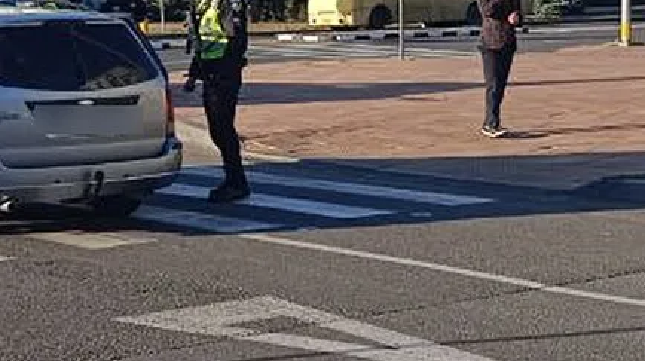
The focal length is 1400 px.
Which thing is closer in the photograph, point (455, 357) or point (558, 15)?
point (455, 357)

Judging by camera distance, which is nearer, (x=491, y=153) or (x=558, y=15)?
(x=491, y=153)

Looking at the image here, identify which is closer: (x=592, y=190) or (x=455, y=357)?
(x=455, y=357)

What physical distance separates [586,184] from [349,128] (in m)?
4.74

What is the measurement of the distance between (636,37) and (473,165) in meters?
26.6

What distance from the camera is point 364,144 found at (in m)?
15.1

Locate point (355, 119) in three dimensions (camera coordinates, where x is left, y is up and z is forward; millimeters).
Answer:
(-406, 750, 17347)

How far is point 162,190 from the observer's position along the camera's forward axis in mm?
12250

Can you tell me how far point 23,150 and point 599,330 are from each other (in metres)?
4.18

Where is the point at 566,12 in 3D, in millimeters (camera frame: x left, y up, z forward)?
(-10338, 7176, 60922)

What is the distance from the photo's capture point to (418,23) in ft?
163

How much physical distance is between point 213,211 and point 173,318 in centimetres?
363

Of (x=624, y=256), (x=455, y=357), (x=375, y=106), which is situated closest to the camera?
(x=455, y=357)

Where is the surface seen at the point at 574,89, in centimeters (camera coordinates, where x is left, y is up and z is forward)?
(-358, 131, 2056)

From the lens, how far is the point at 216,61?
11.4m

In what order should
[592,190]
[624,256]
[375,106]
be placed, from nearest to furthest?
1. [624,256]
2. [592,190]
3. [375,106]

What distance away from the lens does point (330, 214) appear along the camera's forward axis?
10866 millimetres

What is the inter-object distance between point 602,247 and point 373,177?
369 centimetres

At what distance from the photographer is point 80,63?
986cm

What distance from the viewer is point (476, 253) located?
30.7ft

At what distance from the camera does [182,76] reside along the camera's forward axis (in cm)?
2520

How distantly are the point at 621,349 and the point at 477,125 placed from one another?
9606 millimetres

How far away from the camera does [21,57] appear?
9650 millimetres
